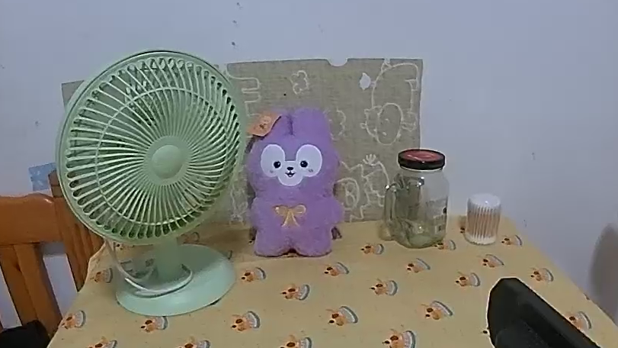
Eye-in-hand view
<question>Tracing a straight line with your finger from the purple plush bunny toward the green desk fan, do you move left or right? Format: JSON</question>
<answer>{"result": "left"}</answer>
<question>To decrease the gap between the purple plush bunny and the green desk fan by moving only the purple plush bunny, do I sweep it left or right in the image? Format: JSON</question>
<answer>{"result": "left"}</answer>
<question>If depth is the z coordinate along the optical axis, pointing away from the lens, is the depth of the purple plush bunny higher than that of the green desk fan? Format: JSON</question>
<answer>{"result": "yes"}</answer>
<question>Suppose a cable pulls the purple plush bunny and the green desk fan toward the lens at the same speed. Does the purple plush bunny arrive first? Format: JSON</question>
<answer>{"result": "no"}</answer>
